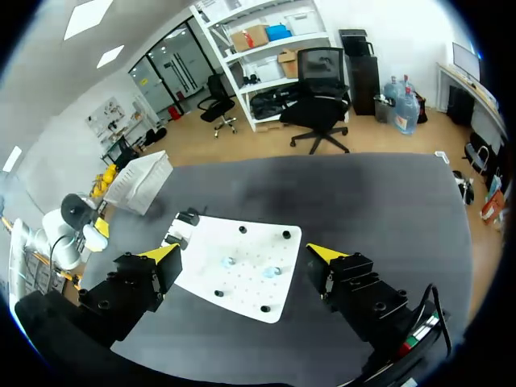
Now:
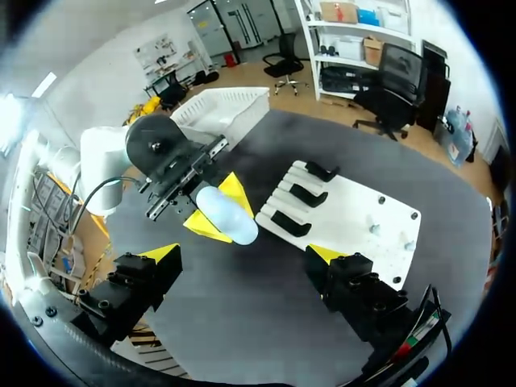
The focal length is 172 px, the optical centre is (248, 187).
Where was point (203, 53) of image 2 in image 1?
[149, 111]
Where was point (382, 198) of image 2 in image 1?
[242, 228]
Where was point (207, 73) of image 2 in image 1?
[156, 131]
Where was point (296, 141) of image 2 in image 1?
[183, 194]
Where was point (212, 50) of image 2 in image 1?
[157, 106]
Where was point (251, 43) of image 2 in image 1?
[191, 91]
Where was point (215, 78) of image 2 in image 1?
[164, 134]
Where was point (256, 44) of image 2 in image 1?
[196, 91]
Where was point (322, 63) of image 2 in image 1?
[249, 93]
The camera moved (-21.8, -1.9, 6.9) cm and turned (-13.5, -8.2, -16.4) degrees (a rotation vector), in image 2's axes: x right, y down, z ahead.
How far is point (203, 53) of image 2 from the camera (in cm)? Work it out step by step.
In image 1: (149, 111)
Lens distortion: too large to triangulate
Estimated depth ≈ 365.4 cm
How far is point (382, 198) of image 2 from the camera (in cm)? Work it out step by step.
In image 1: (242, 228)
Lens distortion: too large to triangulate
Estimated depth ≈ 23.4 cm
